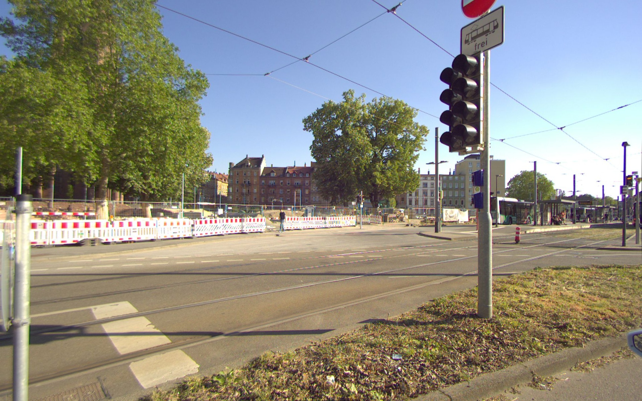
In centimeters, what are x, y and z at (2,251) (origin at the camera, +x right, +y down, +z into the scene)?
(-1070, 154, 1098)

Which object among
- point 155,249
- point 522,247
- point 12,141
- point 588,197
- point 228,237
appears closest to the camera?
point 155,249

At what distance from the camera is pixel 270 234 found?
21.2 m

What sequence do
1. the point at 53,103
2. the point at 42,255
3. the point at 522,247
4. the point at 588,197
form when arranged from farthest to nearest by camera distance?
the point at 588,197 > the point at 53,103 > the point at 522,247 > the point at 42,255

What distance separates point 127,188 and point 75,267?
62.5m

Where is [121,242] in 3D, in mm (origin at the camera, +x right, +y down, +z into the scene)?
(-9050, 1695, 14747)

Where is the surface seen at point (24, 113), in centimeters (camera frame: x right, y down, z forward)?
(-2012, -577, 2220)

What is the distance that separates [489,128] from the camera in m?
4.06

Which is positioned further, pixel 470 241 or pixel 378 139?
pixel 378 139

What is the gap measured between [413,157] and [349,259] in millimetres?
50041

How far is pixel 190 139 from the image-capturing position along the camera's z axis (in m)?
28.8

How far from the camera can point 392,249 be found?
487 inches

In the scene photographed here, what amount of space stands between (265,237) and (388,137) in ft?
131

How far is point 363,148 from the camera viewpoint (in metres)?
48.9

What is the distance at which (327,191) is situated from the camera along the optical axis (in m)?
54.4

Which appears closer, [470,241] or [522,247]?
[522,247]

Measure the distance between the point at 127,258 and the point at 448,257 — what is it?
390 inches

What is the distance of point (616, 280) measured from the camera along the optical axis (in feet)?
20.2

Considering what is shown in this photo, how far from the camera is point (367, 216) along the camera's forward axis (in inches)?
1630

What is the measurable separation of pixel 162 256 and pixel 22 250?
15.2 feet

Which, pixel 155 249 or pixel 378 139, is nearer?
pixel 155 249

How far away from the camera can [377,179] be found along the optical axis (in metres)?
49.0

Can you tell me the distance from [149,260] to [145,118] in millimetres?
21257
